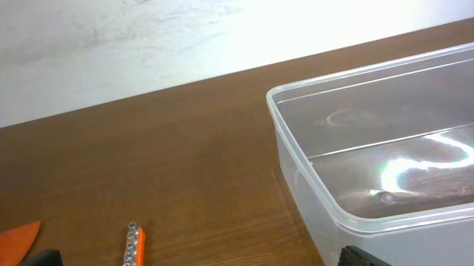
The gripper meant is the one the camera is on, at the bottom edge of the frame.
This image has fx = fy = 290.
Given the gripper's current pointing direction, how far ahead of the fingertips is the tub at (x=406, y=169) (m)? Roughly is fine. 0.20 meters
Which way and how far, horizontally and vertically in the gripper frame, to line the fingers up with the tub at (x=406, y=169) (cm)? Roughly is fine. Right by 22 centimeters / down by 7 centimeters
